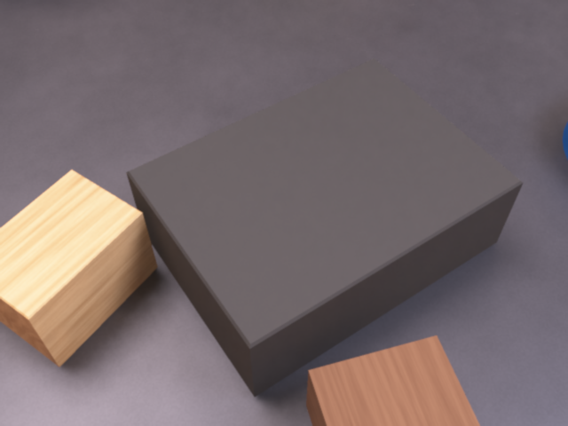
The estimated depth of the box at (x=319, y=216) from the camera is twenty-one centimetres.
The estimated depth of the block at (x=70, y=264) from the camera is twenty centimetres.
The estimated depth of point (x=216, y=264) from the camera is twenty centimetres.
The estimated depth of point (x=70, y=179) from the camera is twenty-two centimetres.
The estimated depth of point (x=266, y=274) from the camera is nineteen centimetres.
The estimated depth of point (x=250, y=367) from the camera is nineteen centimetres.
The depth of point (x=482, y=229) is twenty-two centimetres.
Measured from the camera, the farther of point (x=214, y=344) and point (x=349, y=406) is point (x=214, y=344).
